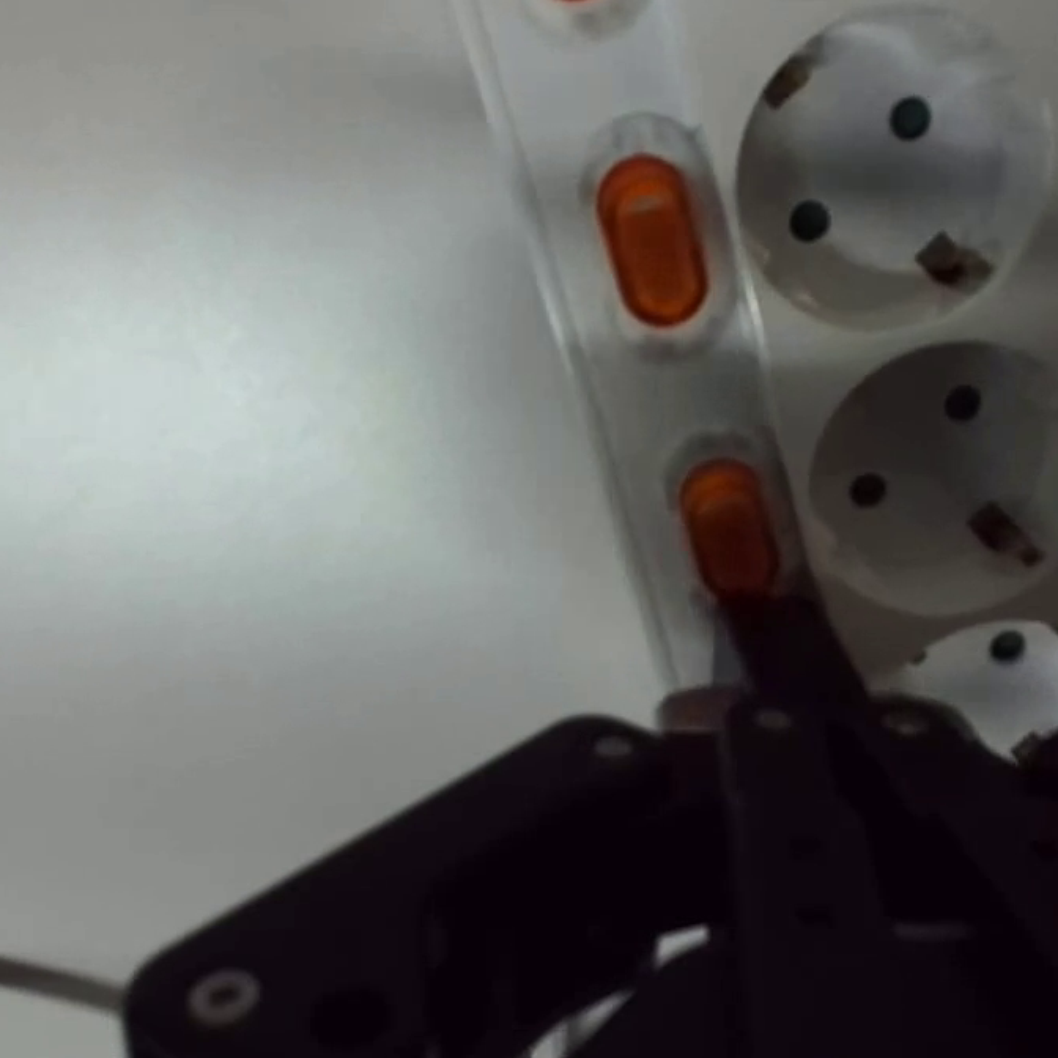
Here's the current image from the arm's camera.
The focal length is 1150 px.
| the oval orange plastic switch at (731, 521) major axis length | 2.1 cm. |
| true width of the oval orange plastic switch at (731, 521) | 1.2 cm. |
